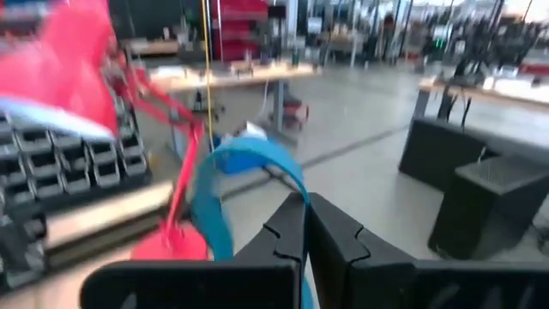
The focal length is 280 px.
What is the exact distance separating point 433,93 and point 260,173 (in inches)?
64.85

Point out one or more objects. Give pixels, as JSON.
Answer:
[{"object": "blue rubber band", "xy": [208, 202]}]

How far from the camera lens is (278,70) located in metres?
2.676

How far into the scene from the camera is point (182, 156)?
102.16 inches

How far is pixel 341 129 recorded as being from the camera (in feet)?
10.979

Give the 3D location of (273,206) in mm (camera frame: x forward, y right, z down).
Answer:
(2032, -19, 370)

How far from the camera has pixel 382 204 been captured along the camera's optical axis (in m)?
2.085

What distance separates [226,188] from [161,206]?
5.108 ft

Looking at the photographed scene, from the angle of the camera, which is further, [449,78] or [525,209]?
[449,78]

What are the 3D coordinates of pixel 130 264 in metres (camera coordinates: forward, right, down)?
(0.035, -0.018, 0.014)

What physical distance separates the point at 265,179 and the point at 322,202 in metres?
2.258

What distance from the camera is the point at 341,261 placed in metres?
0.062

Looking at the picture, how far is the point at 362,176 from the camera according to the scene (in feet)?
7.980

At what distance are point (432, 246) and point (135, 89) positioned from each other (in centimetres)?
183.9

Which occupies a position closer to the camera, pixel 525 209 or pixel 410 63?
pixel 525 209

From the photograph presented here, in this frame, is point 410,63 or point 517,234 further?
point 410,63

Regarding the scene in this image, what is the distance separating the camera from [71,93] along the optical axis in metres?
0.250

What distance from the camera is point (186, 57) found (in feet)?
9.935
